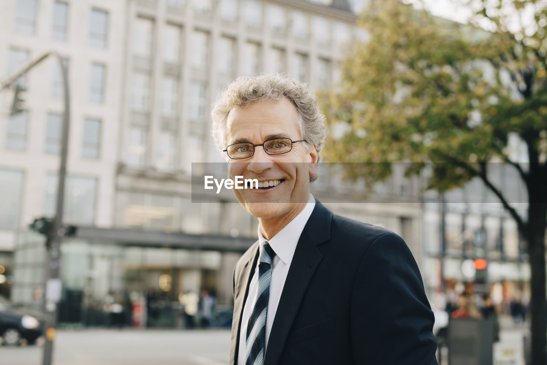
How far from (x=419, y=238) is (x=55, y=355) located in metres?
31.1

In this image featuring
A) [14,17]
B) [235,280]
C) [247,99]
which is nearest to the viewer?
[247,99]

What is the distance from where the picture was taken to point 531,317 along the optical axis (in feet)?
37.7

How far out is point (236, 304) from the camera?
240cm

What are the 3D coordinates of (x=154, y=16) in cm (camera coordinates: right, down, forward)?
(-761, -1058, 3391)

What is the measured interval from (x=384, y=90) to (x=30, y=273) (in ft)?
64.5

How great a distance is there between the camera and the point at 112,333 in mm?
22922

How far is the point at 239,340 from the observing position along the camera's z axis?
7.10 ft

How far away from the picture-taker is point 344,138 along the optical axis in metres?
14.1

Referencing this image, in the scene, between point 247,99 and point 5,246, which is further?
point 5,246

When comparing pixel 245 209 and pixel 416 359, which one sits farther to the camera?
pixel 245 209

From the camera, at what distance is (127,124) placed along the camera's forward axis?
3247 cm

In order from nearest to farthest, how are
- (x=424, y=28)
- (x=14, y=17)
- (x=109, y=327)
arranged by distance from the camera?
(x=424, y=28) → (x=109, y=327) → (x=14, y=17)

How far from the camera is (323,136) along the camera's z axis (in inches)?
84.7

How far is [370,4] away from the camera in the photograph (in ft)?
48.7

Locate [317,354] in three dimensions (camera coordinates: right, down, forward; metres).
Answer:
(0.14, 0.54, 1.69)

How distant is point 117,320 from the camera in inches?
998

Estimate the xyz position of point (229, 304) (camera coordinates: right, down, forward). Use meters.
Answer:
(-2.68, 7.41, 32.53)

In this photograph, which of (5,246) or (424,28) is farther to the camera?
(5,246)

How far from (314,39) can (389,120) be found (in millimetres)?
28494

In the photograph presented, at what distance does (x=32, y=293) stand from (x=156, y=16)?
1850cm

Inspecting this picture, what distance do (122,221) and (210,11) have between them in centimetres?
1547

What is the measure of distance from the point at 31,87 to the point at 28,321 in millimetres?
17253
